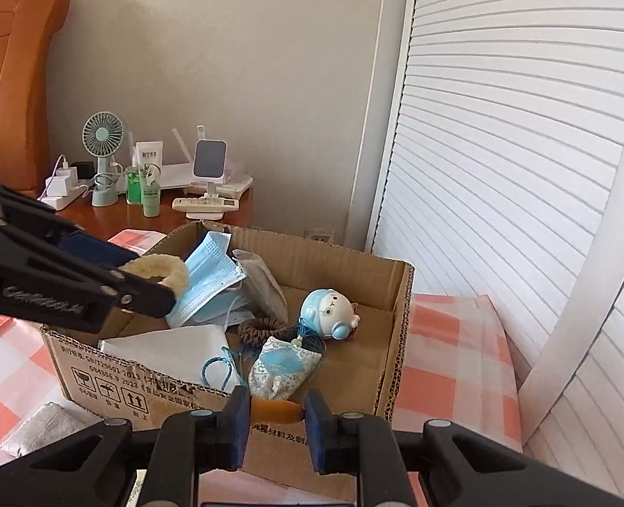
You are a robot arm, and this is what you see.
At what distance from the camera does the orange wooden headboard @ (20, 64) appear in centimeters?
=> 64.7
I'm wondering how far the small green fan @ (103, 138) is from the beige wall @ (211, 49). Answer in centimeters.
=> 35.0
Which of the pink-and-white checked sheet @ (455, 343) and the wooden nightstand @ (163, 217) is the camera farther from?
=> wooden nightstand
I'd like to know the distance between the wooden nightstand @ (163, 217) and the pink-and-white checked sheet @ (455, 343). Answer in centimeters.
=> 60.8
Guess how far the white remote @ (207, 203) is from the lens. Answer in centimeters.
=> 77.4
